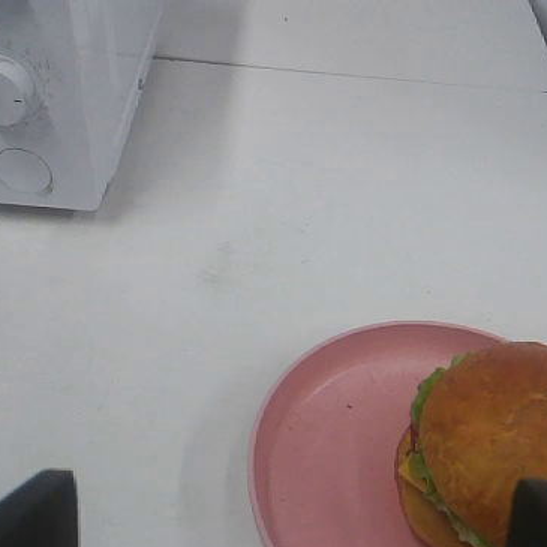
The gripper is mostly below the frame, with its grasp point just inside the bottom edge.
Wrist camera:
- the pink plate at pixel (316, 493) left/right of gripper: Right.
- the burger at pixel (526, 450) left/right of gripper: Right.
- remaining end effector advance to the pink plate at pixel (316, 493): 23 cm.
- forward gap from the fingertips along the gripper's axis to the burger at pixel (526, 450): 17 cm.
